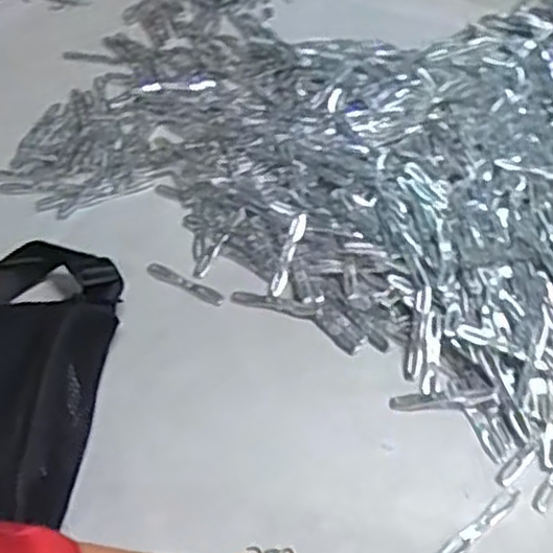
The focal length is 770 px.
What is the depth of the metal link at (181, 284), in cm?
58.0
